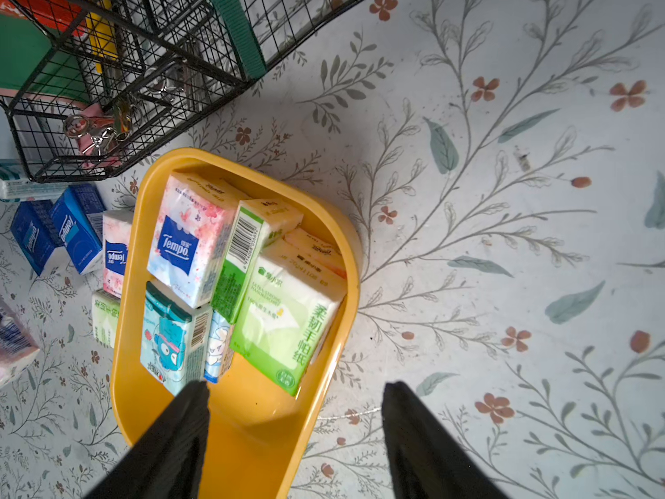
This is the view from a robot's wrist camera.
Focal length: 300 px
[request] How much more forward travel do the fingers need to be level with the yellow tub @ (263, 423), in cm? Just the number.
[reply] 10.7
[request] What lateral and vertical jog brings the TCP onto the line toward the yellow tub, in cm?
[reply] 3.4 to the left, then 18.6 down
